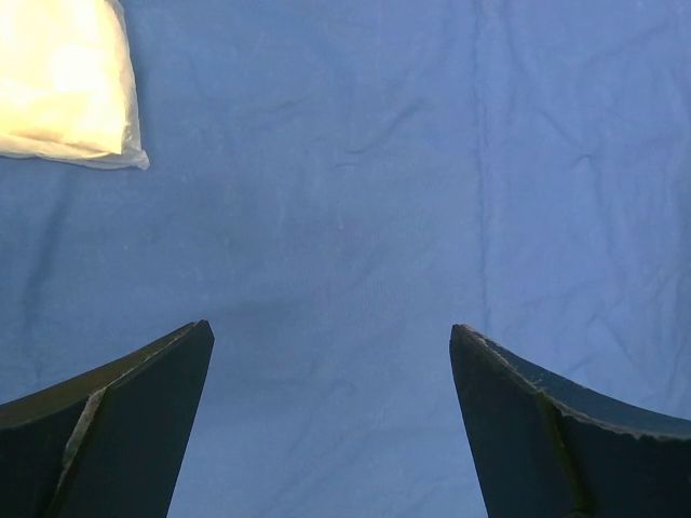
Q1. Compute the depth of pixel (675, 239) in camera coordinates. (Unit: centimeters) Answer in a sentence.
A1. Relative to the camera, pixel (675, 239) sits at a depth of 41.4 cm.

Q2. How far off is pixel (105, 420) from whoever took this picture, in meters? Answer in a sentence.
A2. The camera sees pixel (105, 420) at a depth of 0.083 m.

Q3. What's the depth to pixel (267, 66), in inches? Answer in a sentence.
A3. The distance between the lens and pixel (267, 66) is 9.8 in.

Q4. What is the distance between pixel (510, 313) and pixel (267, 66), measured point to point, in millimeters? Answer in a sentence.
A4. The distance from pixel (510, 313) to pixel (267, 66) is 255 mm.

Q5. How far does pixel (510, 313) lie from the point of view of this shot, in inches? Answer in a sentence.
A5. Seen from the camera, pixel (510, 313) lies at a depth of 13.4 in.

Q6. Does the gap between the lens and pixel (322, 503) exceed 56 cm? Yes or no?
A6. No.

